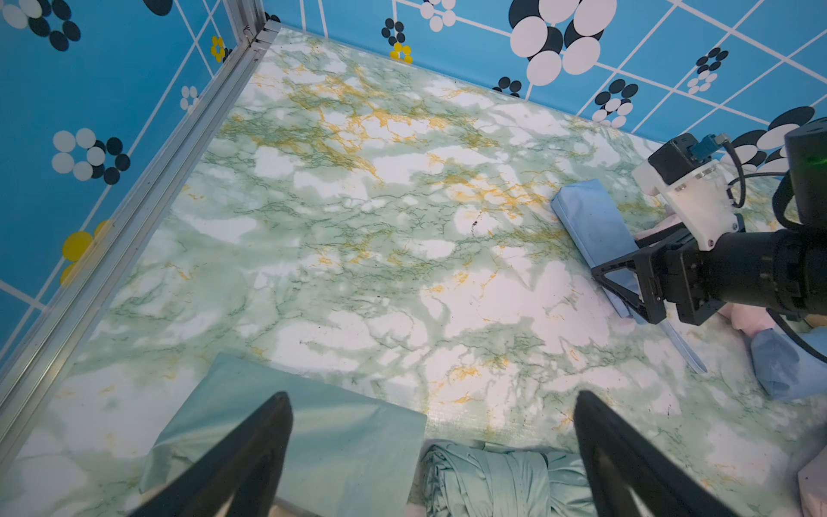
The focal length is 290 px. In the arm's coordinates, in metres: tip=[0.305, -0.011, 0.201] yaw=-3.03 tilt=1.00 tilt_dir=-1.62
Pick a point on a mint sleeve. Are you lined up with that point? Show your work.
Mint sleeve: at (353, 444)
Where the gripper would land if lowered vertically: (379, 412)
Offset right in the image ≈ -0.018 m
Offset up in the image ≈ -0.019 m
Image right, in the arm's axes = (cos(yaw), sin(yaw)) = (cos(-3.03), sin(-3.03)) = (-0.994, -0.111)
Image up, in the arm's axes = (-sin(yaw), cos(yaw)) = (0.111, -0.994)
Move = offset right · image right + offset up · image up = -0.018 · (-0.994, -0.111) + (-0.019) · (0.111, -0.994) = (0.016, 0.021) m
Target = tip + move = (0.305, -0.011) + (0.016, 0.021) = (0.321, 0.010) m
Distance to move = √(0.016² + 0.021²) = 0.026 m
Lined up (within 0.02 m)? 0.026 ≥ 0.02, so no
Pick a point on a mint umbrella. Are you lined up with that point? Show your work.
Mint umbrella: at (488, 484)
Where the gripper would land if lowered vertically: (379, 412)
Offset right in the image ≈ 0.085 m
Offset up in the image ≈ -0.044 m
Image right, in the arm's axes = (cos(yaw), sin(yaw)) = (cos(-3.03), sin(-3.03)) = (-0.994, -0.111)
Image up, in the arm's axes = (-sin(yaw), cos(yaw)) = (0.111, -0.994)
Move = offset right · image right + offset up · image up = 0.085 · (-0.994, -0.111) + (-0.044) · (0.111, -0.994) = (-0.089, 0.034) m
Target = tip + move = (0.305, -0.011) + (-0.089, 0.034) = (0.216, 0.023) m
Distance to move = √((-0.089)² + 0.034²) = 0.095 m
Lined up (within 0.02 m)? 0.095 ≥ 0.02, so no
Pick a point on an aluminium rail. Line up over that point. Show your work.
Aluminium rail: at (112, 233)
Where the gripper would land if lowered vertically: (379, 412)
Offset right in the image ≈ -0.288 m
Offset up in the image ≈ 0.157 m
Image right, in the arm's axes = (cos(yaw), sin(yaw)) = (cos(-3.03), sin(-3.03)) = (-0.994, -0.111)
Image up, in the arm's axes = (-sin(yaw), cos(yaw)) = (0.111, -0.994)
Move = offset right · image right + offset up · image up = -0.288 · (-0.994, -0.111) + 0.157 · (0.111, -0.994) = (0.304, -0.124) m
Target = tip + move = (0.305, -0.011) + (0.304, -0.124) = (0.609, -0.135) m
Distance to move = √(0.304² + (-0.124)²) = 0.328 m
Lined up before moving (within 0.02 m)? 0.328 ≥ 0.02, so no
